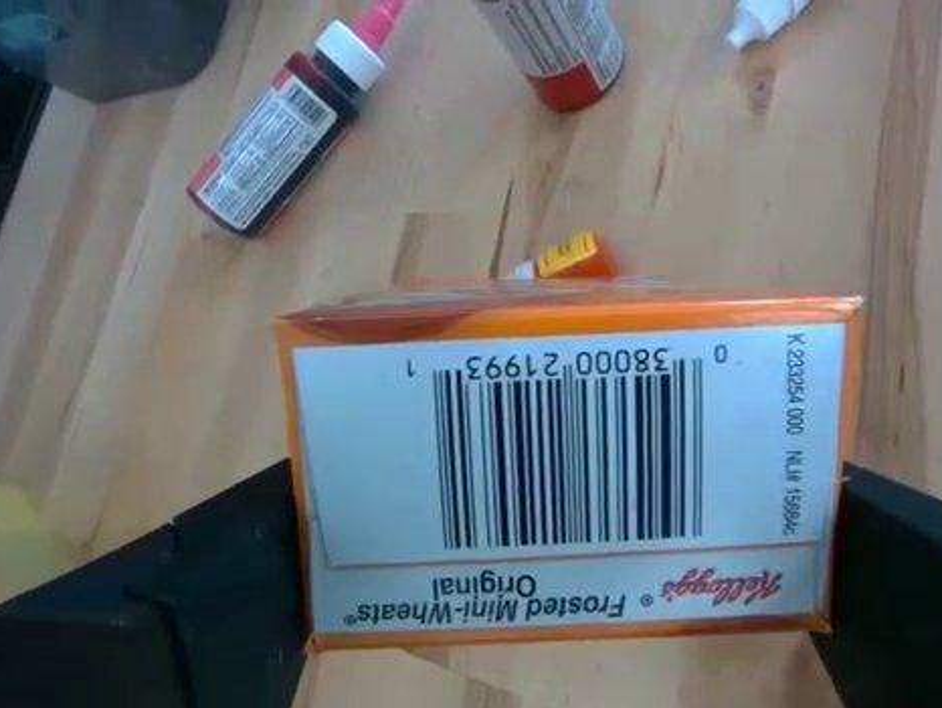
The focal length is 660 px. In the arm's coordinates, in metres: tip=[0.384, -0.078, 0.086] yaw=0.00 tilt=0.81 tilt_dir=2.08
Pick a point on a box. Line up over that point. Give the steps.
Box: pixel (569, 441)
Going straight down, the gripper lands at: (566, 469)
Error right in the picture ≈ 0.013 m
Error up in the picture ≈ -0.002 m
Picture right, in the arm's axes = (cos(yaw), sin(yaw)) = (cos(0.00), sin(0.00)) = (1.000, 0.000)
Picture up, in the arm's axes = (-sin(yaw), cos(yaw)) = (0.000, 1.000)
Move = error right * picture right + error up * picture up = 0.013 * (1.000, 0.000) + (-0.002) * (0.000, 1.000) = (0.013, -0.002) m
Target = tip + move = (0.384, -0.078) + (0.013, -0.002) = (0.397, -0.080) m
Length of the move = sqrt(0.013^2 + (-0.002)^2) = 0.013 m
Lined up already (within 0.02 m)? 0.013 < 0.02, so yes
